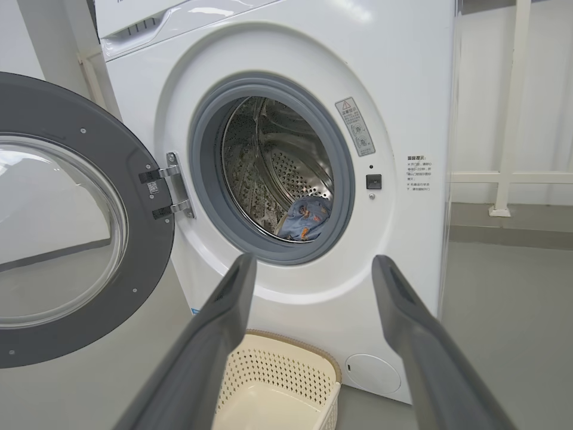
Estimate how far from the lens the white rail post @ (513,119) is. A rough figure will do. Around 87 cm.
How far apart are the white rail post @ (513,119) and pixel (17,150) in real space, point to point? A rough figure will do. About 121 cm apart.
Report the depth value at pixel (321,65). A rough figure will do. About 37 cm from the camera.
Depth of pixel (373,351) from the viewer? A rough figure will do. About 49 cm from the camera.
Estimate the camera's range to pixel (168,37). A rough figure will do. It's 46 cm away.
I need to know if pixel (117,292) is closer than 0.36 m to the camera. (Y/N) N.
